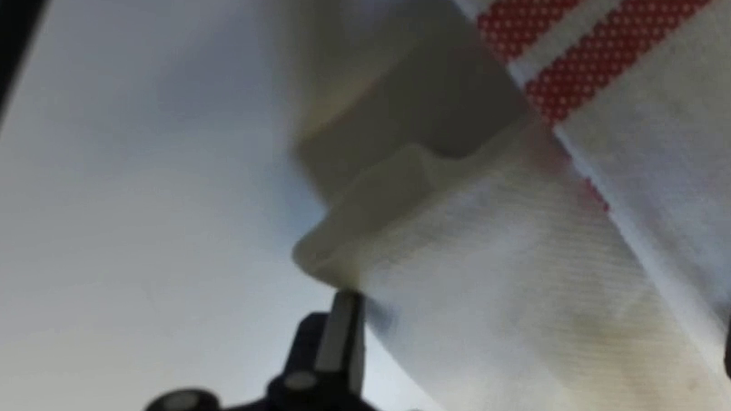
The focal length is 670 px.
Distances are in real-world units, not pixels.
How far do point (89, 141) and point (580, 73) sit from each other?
0.106 m

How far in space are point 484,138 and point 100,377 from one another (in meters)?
0.127

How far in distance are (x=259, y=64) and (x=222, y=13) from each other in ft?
0.041

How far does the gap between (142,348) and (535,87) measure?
12.9 cm

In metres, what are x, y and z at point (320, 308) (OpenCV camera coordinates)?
(-0.012, 0.028, 0.182)

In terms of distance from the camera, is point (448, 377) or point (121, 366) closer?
point (448, 377)

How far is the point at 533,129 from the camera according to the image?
0.461 feet

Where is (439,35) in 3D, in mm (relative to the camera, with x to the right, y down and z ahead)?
(16, -36, 143)

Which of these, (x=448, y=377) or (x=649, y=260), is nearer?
(x=649, y=260)

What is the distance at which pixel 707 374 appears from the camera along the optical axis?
167 mm

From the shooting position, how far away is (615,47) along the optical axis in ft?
0.390

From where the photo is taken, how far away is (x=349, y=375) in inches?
4.87

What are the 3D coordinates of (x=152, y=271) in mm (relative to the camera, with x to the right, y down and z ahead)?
(-54, 17, 173)

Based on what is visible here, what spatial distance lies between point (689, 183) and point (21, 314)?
16.5 cm

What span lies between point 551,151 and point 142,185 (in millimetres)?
94

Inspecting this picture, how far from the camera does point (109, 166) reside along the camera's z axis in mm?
157

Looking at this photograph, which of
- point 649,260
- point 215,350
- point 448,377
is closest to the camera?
point 649,260

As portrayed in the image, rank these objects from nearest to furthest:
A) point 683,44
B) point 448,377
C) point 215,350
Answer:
point 683,44 → point 448,377 → point 215,350

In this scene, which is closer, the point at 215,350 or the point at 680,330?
the point at 680,330

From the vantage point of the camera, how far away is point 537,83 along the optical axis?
12.1 cm

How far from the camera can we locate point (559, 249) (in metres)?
0.148

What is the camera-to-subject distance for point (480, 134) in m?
0.156

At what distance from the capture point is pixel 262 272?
0.175 metres
